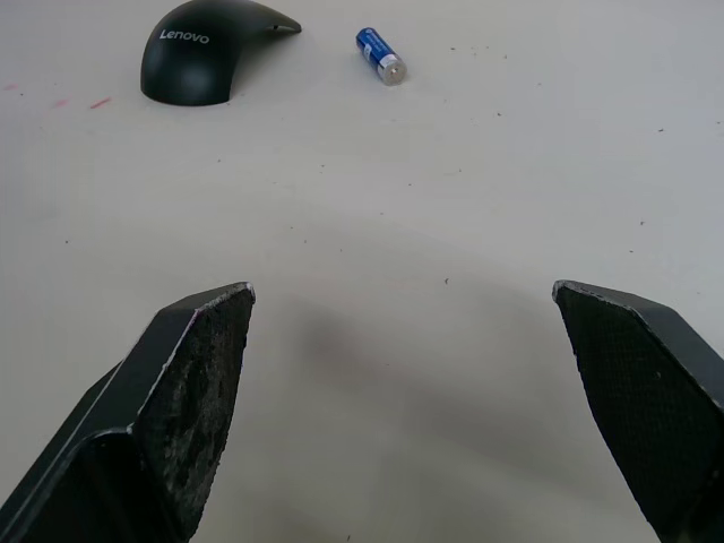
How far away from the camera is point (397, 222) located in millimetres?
166

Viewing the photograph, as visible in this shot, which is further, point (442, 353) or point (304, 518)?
point (442, 353)

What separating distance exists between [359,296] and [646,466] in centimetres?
8.8

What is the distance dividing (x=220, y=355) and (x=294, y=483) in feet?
0.126

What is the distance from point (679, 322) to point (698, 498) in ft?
0.085

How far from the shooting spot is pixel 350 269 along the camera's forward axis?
0.149m

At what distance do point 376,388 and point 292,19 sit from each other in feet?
0.816

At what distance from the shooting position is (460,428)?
10.9cm

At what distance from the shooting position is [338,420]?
0.112m

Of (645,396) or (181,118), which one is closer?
(645,396)

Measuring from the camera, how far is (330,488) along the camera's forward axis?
101mm

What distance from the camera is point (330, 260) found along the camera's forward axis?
0.499 feet

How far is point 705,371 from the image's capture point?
61mm

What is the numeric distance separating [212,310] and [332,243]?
8.3cm

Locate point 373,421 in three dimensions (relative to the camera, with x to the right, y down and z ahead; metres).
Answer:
(0.003, 0.040, 0.114)

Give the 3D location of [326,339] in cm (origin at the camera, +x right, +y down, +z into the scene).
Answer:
(-1.0, 2.1, 12.8)

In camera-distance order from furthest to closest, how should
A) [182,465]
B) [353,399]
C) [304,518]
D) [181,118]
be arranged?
[181,118] > [353,399] > [304,518] > [182,465]

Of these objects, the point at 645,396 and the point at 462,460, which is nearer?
the point at 645,396

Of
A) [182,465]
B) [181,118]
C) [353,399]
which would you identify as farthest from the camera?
[181,118]

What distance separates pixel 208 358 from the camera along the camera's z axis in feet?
0.247

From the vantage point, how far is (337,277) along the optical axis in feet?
0.481

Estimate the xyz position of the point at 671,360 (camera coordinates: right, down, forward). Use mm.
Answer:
(45, 14, 64)
